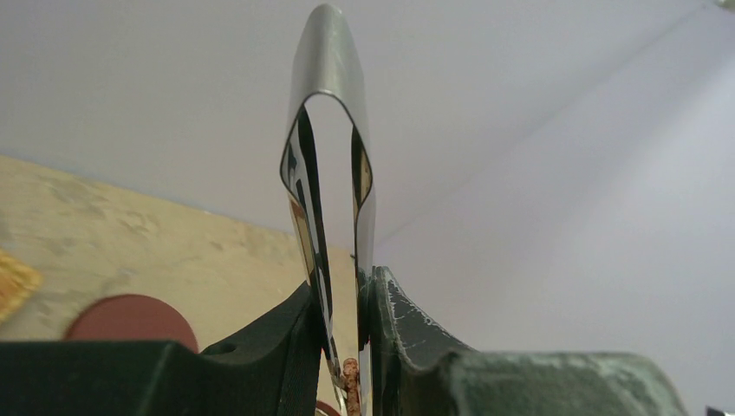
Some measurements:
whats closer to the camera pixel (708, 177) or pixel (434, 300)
pixel (708, 177)
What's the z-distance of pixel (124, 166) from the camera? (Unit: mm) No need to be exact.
512 mm
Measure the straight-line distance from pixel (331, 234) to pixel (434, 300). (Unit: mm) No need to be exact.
286 mm
